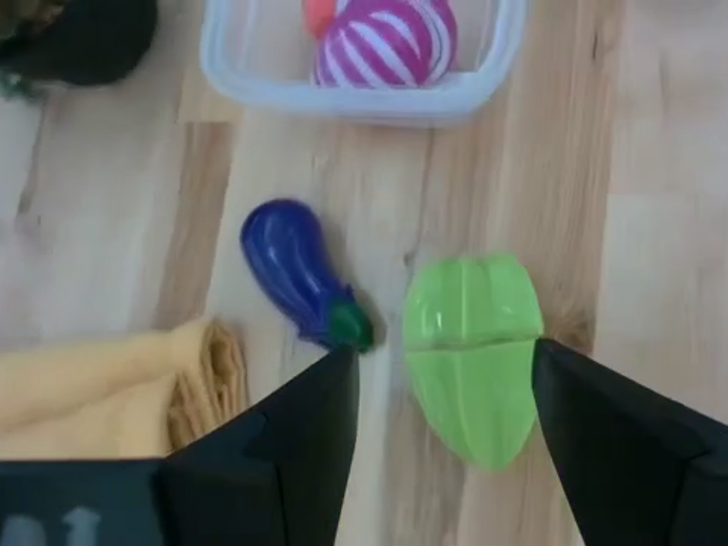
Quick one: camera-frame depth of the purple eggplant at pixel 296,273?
It's 20.0 centimetres away.
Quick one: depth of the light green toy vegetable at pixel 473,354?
It's 16.0 centimetres away.
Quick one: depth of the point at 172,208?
It's 25.8 centimetres away.
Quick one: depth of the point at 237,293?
It's 23.9 centimetres away.
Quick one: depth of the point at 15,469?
It's 3.7 centimetres away.
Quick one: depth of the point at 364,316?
It's 20.2 centimetres away.
